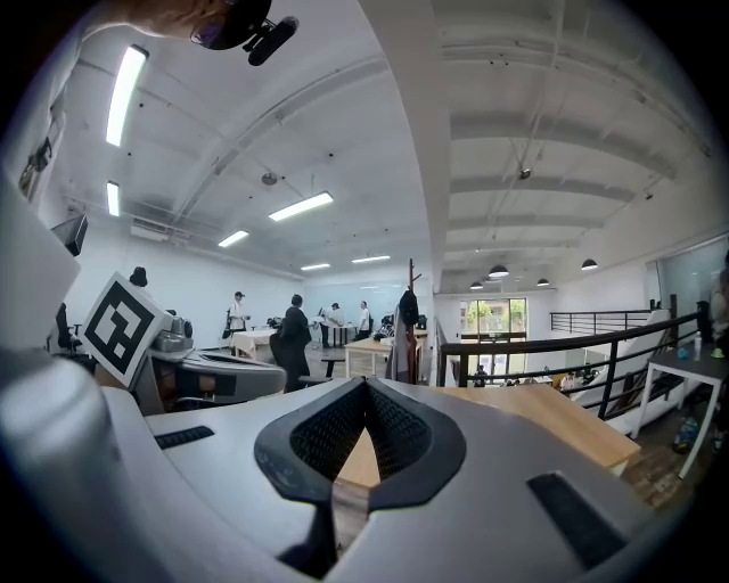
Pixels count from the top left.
Length of the straight line joining the spot at pixel <337, 368> and the spot at pixel <412, 185> (cm)? No need to be exact. Spell it out.
four hundred eleven centimetres
From where this photo was taken, how far away is the spot at pixel <313, 251> (cm)? No need to be exact. Spell it out.
five hundred eighty-nine centimetres
How much further from the lens than the spot at pixel <412, 185> is the spot at pixel <510, 267> (cm)? No need to be exact. Spell it out.
two hundred fifty-four centimetres
